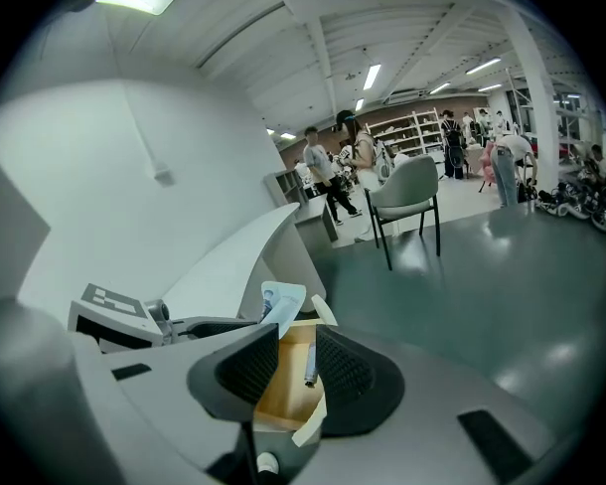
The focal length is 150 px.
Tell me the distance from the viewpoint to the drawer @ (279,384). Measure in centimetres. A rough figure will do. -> Roughly 30 centimeters.
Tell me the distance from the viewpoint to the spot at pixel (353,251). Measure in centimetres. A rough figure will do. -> Roughly 152 centimeters.
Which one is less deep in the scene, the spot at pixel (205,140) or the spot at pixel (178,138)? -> The spot at pixel (178,138).
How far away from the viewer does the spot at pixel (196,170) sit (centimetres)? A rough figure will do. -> Roughly 84 centimeters.
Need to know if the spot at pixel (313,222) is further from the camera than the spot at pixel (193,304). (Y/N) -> Y.
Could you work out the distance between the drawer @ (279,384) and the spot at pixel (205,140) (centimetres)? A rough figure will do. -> Roughly 151 centimeters.
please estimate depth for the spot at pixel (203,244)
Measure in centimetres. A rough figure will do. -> Roughly 80 centimeters.
